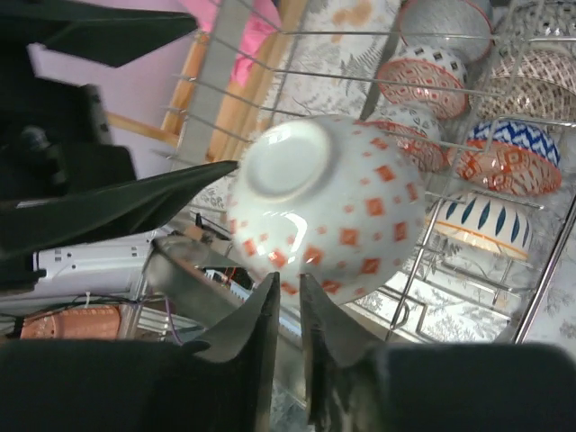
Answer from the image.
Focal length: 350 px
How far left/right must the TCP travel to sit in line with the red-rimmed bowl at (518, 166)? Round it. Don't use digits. right: twenty-four centimetres
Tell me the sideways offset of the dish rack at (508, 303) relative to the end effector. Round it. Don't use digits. right: twenty-eight centimetres
